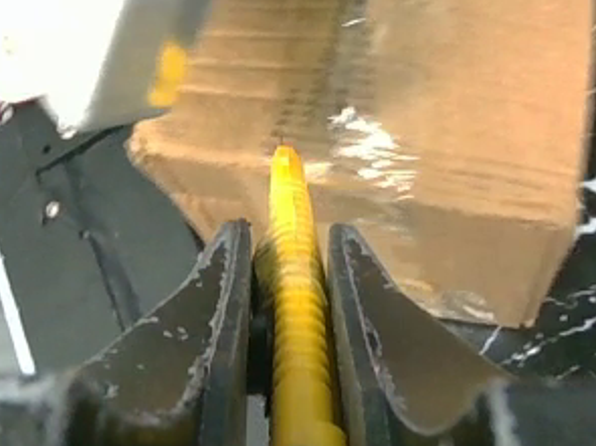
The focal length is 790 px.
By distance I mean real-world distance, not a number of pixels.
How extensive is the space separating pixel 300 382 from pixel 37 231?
1.414 ft

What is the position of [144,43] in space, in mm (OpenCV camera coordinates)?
(-29, -34, 146)

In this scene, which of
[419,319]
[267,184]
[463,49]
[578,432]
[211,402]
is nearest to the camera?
[578,432]

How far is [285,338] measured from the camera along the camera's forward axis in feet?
0.37

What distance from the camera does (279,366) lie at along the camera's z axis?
0.355 feet

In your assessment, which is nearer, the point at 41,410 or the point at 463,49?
the point at 41,410

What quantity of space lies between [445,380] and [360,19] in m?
0.20

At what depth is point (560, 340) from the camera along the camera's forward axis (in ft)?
1.30

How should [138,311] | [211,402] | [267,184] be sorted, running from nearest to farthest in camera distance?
[211,402], [267,184], [138,311]

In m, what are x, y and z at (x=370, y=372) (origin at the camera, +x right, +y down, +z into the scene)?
(0.007, 0.015, 0.081)

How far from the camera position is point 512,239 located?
10.05 inches

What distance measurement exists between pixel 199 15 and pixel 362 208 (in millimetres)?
119

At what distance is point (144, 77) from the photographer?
0.507 feet

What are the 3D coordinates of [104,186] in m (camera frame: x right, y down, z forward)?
(-0.121, -0.023, 0.496)

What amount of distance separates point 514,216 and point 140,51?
0.440ft

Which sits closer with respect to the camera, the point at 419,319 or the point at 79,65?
the point at 419,319

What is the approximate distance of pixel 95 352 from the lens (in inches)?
18.42

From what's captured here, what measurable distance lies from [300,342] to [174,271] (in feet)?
1.20

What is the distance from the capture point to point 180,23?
5.90 inches

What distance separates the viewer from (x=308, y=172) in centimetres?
25.6

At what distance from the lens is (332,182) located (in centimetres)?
25.2

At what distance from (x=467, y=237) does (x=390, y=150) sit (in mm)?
41
